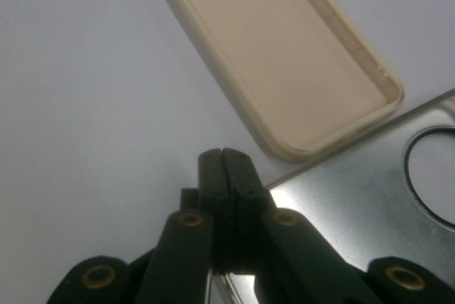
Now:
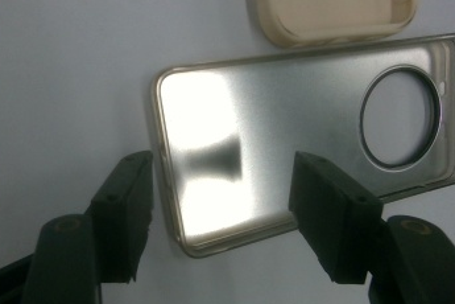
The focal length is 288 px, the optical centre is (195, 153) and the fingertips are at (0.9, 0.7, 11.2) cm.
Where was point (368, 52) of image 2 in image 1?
[383, 132]
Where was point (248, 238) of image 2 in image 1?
out of view
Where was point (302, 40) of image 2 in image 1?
[314, 151]
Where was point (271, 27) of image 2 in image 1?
[283, 152]
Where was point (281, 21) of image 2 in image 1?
[289, 145]
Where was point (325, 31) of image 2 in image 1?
[330, 135]
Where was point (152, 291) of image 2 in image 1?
out of view
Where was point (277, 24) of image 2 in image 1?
[287, 149]
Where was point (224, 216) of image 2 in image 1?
out of view
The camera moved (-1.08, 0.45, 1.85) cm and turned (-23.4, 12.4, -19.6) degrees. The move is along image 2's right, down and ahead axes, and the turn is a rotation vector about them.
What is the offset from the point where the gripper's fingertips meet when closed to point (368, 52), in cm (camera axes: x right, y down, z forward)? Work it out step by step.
Same point in image 1: (383, 132)
Lens distortion: small
Without the rotation = (383, 132) rotated by (23.4, -12.4, 19.6) degrees = (330, 70)
Disparity in x = 330 - 368 = -38 px
Pixels from centre = 330 - 195 = 135 px
Depth = (focal length · move right - pixels from centre · move ahead) / disparity = (288 · (-1.08) - 135 · 1.85) / (-38) = (-311.04 - 249.75) / (-38) = -560.79 / (-38) = 14.8 cm
Right of the camera = (x - centre x) · depth / focal length = (368 - 195) · 14.8 / 288 = 8.9 cm
Down from the camera = (y - centre y) · depth / focal length = (52 - 153) · 14.8 / 288 = -5.2 cm
Offset = (right, down, depth) - fingertips = (8.9, -5.2, 14.8) - (0.9, 0.7, 11.2) = (8.0, -5.9, 3.6) cm
Between the fingers? no
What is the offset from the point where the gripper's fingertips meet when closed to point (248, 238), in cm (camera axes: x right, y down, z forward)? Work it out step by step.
Same point in image 1: out of view, so can't triangulate
Depth ≈ 13.6 cm
Right of the camera = (x - centre x) · depth / focal length = (248 - 195) · 13.6 / 288 = 2.5 cm
Down from the camera = (y - centre y) · depth / focal length = (238 - 153) · 13.6 / 288 = 4.0 cm
Offset = (right, down, depth) - fingertips = (2.5, 4.0, 13.6) - (0.9, 0.7, 11.2) = (1.6, 3.3, 2.4) cm
Between the fingers? no
